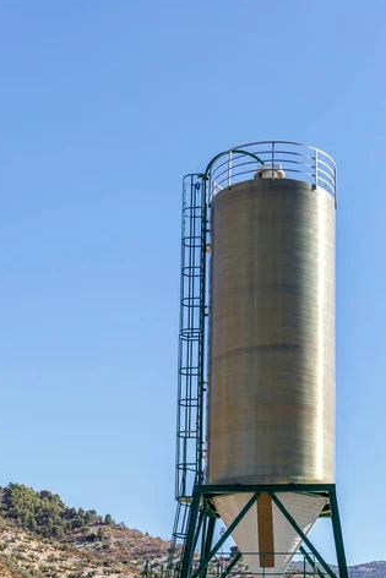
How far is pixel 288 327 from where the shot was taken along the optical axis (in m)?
24.0

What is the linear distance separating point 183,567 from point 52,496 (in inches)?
2256

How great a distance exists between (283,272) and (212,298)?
6.29 ft

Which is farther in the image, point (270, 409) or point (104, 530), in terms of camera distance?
point (104, 530)

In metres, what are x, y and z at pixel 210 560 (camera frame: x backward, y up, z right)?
(-24.24, -5.89, 0.37)

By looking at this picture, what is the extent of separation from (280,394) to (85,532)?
162 ft

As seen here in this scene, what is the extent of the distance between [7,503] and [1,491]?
129 inches

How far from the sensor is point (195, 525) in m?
23.8

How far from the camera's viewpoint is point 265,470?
917 inches

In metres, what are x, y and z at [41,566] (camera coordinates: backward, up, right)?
(-50.95, -12.67, -6.93)

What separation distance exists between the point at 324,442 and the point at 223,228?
208 inches

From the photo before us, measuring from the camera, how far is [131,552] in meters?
64.9

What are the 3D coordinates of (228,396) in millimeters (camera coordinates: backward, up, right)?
(-24071, -2306, 765)

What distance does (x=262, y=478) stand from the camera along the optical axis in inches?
916

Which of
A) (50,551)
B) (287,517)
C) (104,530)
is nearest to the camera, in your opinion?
(287,517)

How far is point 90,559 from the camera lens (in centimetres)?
5676

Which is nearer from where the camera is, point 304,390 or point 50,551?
point 304,390

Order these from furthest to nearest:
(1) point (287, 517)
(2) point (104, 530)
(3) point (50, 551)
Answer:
(2) point (104, 530)
(3) point (50, 551)
(1) point (287, 517)

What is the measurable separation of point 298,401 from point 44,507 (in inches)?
2095

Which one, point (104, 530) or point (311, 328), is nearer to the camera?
point (311, 328)

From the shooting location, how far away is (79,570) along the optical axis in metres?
53.2

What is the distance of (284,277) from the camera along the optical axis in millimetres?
24247

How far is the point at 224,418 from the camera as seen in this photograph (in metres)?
24.0
